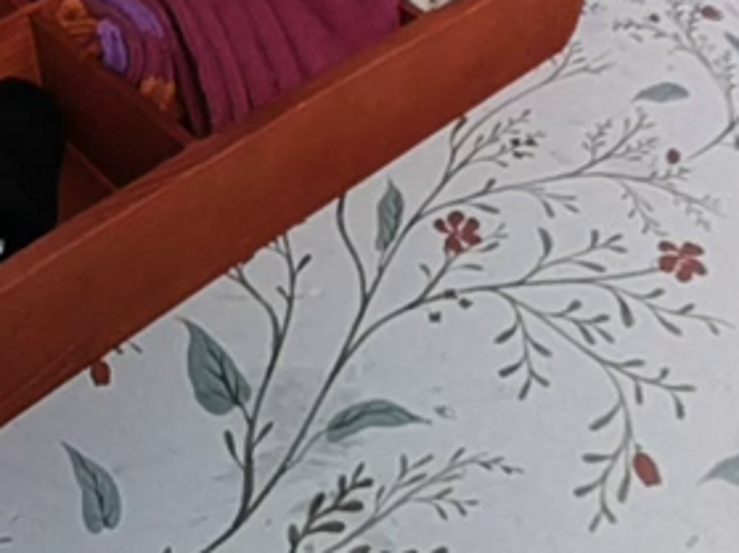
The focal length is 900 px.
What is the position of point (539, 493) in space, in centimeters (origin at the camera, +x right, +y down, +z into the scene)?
(4.4, 5.5, 22.4)

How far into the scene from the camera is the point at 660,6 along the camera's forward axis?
369 mm

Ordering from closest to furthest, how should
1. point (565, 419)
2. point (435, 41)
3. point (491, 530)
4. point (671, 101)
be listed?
point (491, 530) < point (565, 419) < point (435, 41) < point (671, 101)

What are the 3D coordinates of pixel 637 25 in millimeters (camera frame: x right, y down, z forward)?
(113, -105, 358)

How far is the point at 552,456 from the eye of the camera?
23.1 cm

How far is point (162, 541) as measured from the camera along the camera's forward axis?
0.205 metres

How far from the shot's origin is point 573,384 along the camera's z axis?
0.807ft

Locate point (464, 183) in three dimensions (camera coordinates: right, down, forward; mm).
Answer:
(31, -30, 288)

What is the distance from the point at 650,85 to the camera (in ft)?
1.093

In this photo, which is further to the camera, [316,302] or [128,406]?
[316,302]

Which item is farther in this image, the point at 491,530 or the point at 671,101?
the point at 671,101

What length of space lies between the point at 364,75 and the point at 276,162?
3.5 cm

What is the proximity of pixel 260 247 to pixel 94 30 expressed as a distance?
0.079 meters

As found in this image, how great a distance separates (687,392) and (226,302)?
13.4 centimetres

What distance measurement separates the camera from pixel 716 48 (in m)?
0.355

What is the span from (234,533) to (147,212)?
0.263 ft

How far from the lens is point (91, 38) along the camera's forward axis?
0.239m

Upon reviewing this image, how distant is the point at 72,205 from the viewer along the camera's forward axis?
0.255m

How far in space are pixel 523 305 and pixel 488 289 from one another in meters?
0.011

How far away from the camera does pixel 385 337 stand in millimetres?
249

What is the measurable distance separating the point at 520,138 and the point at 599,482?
12.6 cm

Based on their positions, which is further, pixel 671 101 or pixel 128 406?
pixel 671 101

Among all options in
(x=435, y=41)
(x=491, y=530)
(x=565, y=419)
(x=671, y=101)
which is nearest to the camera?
(x=491, y=530)
